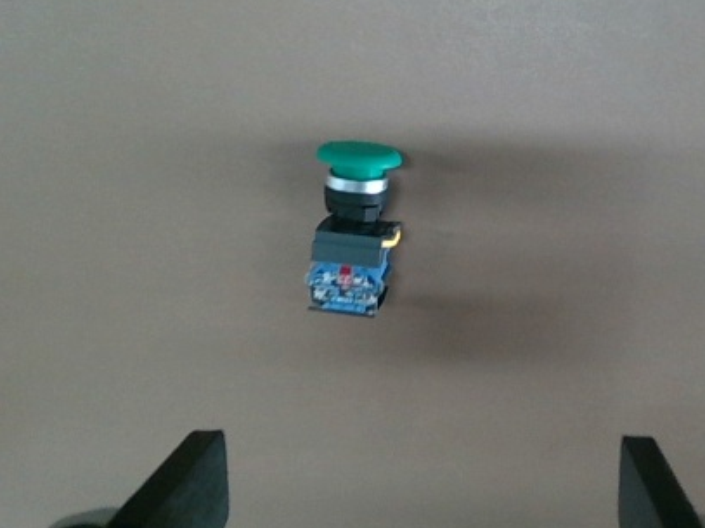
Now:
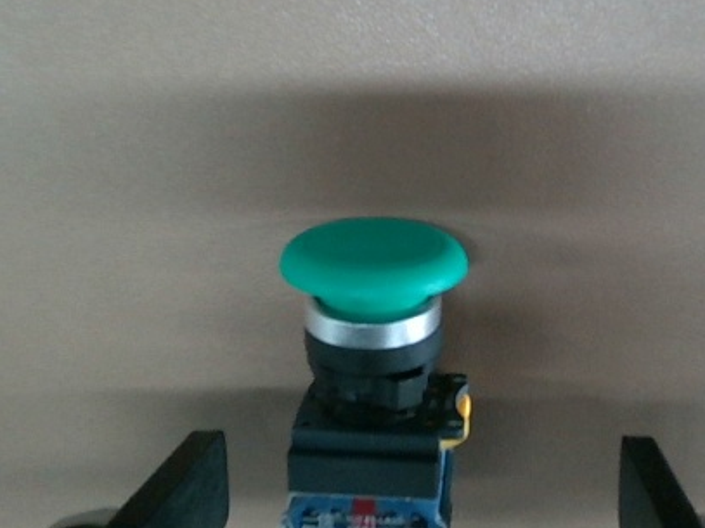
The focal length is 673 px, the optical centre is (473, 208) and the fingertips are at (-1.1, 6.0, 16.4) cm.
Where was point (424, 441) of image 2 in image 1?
[375, 240]
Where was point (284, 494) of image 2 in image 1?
[309, 262]
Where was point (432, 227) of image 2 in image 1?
[388, 147]
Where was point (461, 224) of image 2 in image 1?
[403, 147]
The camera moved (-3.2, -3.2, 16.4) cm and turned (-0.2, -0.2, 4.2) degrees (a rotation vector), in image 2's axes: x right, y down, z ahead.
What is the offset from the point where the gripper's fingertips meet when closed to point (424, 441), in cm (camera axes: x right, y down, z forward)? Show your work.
Same point in image 1: (375, 240)
Lens distortion: small
With the camera's turn undone = (375, 240) rotated by (0.2, 0.2, -4.2) degrees = (380, 245)
Parallax in y = 245 - 441 = -196 px
Pixels from centre = 245 - 208 = 37 px
Depth = (focal length · move down - pixels from centre · move ahead) / parallax = (673 · (-3.2) - 37 · 16.4) / (-196) = (-2153.6 - 606.8) / (-196) = -2760.4 / (-196) = 14.1 cm
Right of the camera = (x - centre x) · depth / focal length = (424 - 473) · 14.1 / 673 = -1.0 cm
Down from the camera = (y - centre y) · depth / focal length = (441 - 208) · 14.1 / 673 = 4.9 cm
Offset = (right, down, depth) - fingertips = (-1.0, 4.9, 14.1) - (-1.1, 6.0, 16.4) = (0.1, -1.1, -2.3) cm
Would the fingertips close on that exact spot? maybe
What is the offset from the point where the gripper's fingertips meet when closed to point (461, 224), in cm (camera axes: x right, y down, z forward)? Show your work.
Same point in image 1: (403, 147)
Lens distortion: small
With the camera's turn undone = (403, 147) rotated by (0.2, 0.2, -4.2) degrees = (401, 150)
Parallax in y = 150 - 224 = -74 px
Pixels from centre = 150 - 208 = -58 px
Depth = (focal length · move down - pixels from centre · move ahead) / parallax = (673 · (-3.2) - (-58) · 16.4) / (-74) = (-2153.6 - (-951.2)) / (-74) = -1202.4 / (-74) = 16.2 cm
Right of the camera = (x - centre x) · depth / focal length = (461 - 473) · 16.2 / 673 = -0.3 cm
Down from the camera = (y - centre y) · depth / focal length = (224 - 208) · 16.2 / 673 = 0.4 cm
Offset = (right, down, depth) - fingertips = (-0.3, 0.4, 16.2) - (-1.1, 6.0, 16.4) = (0.8, -5.6, -0.2) cm
Would the fingertips close on that exact spot? no
